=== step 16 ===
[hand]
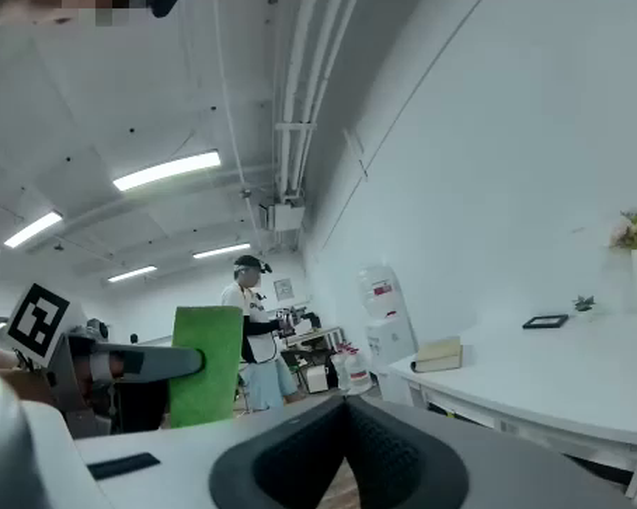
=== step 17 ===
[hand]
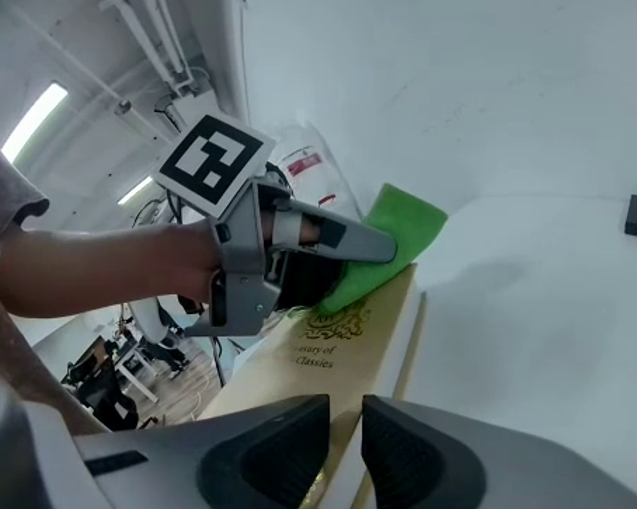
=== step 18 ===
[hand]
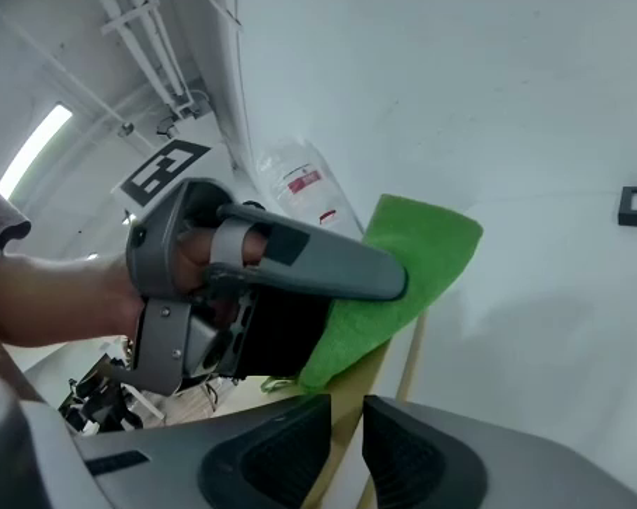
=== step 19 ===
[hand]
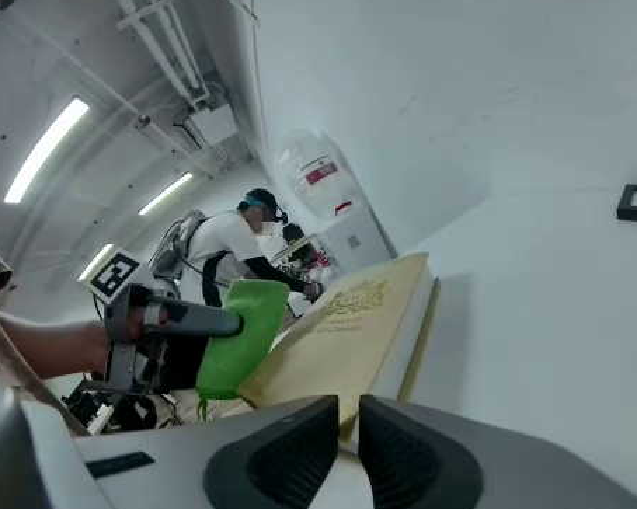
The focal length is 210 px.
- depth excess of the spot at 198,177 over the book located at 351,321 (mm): 4408
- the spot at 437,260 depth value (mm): 306
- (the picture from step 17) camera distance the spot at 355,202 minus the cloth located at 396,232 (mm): 909
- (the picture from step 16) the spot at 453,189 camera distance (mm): 1021
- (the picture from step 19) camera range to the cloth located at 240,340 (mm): 215
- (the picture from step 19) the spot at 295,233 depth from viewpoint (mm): 4378
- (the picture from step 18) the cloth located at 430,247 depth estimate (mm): 117
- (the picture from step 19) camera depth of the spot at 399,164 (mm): 709
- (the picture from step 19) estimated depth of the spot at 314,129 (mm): 1232
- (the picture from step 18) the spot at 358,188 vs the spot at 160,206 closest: spot at 160,206
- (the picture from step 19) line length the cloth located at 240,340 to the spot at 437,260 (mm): 302
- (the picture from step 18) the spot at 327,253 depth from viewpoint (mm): 103
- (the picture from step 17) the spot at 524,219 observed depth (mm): 237
